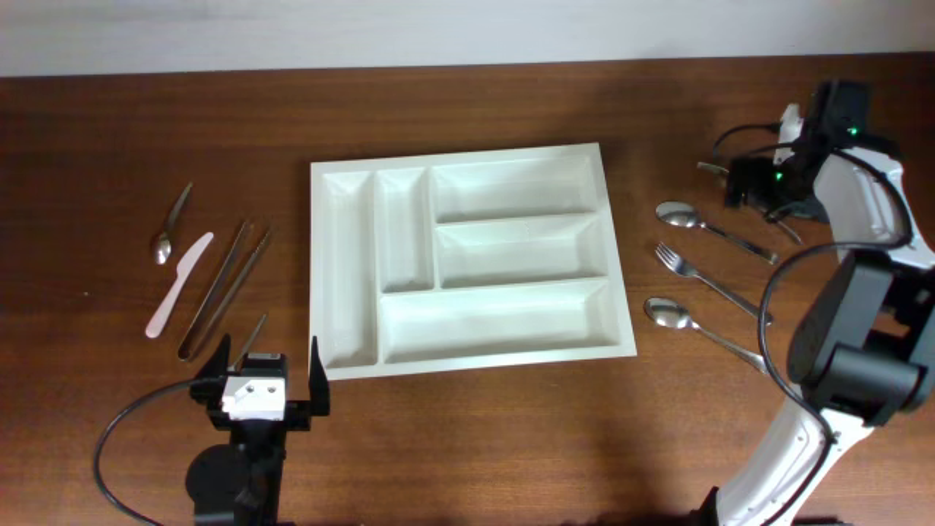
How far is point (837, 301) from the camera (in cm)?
52.6
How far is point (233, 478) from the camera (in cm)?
58.7
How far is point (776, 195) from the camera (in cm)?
83.9
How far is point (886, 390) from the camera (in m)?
0.53
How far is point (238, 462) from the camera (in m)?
0.59
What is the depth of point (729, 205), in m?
0.88
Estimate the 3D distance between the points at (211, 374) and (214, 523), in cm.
17.9
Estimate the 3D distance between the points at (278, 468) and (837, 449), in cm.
52.7
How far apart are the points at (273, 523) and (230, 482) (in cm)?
11.0
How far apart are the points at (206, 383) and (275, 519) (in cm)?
15.7
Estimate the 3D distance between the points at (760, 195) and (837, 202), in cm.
22.2
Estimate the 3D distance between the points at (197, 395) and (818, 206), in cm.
77.4
